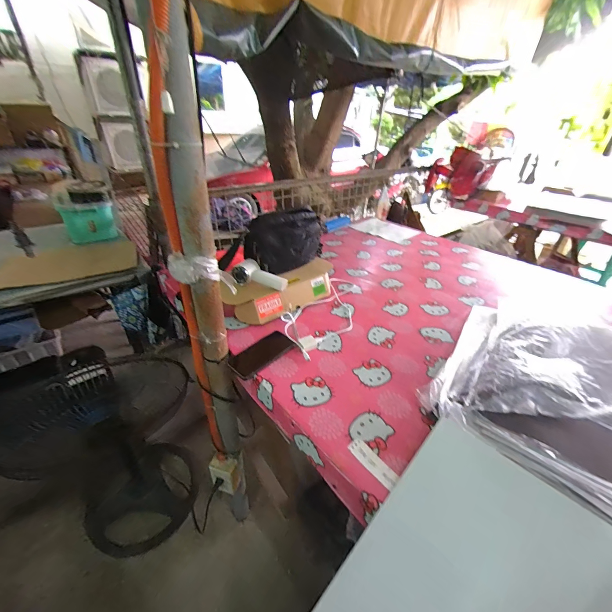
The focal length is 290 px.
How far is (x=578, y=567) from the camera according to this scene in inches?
13.87

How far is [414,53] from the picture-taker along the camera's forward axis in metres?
1.645

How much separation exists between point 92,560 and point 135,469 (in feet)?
0.927

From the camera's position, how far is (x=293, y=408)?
0.595 m

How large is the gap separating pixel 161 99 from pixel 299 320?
1.882ft

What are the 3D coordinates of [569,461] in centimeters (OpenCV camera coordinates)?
(41.7, 24.6, 46.4)

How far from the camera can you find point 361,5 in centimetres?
145.3

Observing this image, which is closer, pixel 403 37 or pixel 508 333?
pixel 508 333

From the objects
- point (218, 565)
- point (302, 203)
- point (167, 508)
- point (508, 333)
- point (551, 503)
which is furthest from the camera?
point (302, 203)

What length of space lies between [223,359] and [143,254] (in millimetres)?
1032

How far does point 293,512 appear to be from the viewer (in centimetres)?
101.8

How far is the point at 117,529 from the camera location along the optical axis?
3.541ft

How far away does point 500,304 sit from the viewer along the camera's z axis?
0.874m

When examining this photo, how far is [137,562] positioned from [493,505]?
1239 mm

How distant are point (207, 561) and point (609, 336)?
138.0cm

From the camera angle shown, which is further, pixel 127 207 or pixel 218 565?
pixel 127 207

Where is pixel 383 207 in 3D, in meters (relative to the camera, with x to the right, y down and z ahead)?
(0.464, -0.584, 1.745)

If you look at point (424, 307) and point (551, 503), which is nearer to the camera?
point (551, 503)

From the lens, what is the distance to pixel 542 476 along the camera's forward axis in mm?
463

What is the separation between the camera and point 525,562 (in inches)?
14.35

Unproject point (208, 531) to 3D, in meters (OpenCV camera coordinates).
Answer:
(-0.366, 0.842, 1.097)

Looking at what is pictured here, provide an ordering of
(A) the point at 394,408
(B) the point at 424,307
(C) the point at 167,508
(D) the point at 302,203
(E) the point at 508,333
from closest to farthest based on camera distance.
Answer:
(A) the point at 394,408 < (E) the point at 508,333 < (B) the point at 424,307 < (C) the point at 167,508 < (D) the point at 302,203

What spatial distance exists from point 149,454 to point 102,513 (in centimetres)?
23.7
